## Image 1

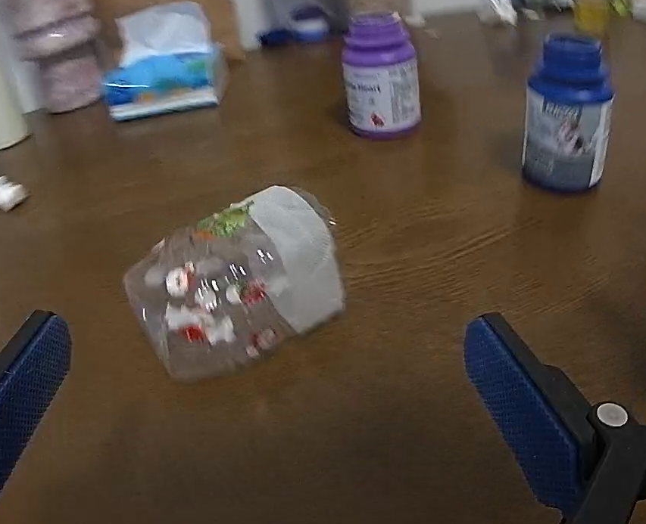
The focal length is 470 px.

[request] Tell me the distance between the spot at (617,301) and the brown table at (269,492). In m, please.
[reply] 0.193m
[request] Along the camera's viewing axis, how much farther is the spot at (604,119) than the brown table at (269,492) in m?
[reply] 0.083m
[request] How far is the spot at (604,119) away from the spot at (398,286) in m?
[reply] 0.173m
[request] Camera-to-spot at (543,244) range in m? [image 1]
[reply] 0.259m
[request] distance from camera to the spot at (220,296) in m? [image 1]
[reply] 0.187m
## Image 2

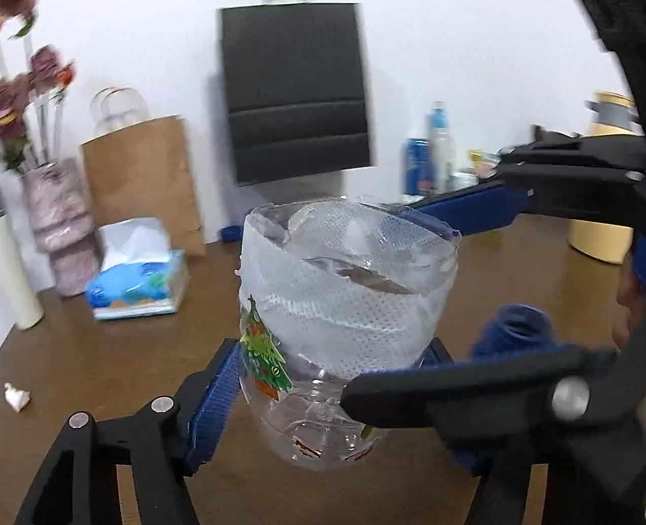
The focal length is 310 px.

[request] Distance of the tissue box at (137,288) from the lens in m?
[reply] 0.347m
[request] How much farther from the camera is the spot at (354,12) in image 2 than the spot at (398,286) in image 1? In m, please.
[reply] 0.167m
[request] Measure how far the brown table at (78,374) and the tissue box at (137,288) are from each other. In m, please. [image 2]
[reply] 0.137m
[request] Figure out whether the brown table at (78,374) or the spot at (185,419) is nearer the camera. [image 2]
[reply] the spot at (185,419)
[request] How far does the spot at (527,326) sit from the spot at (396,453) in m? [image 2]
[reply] 0.125m
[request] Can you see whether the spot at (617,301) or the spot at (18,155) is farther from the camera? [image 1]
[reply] the spot at (18,155)
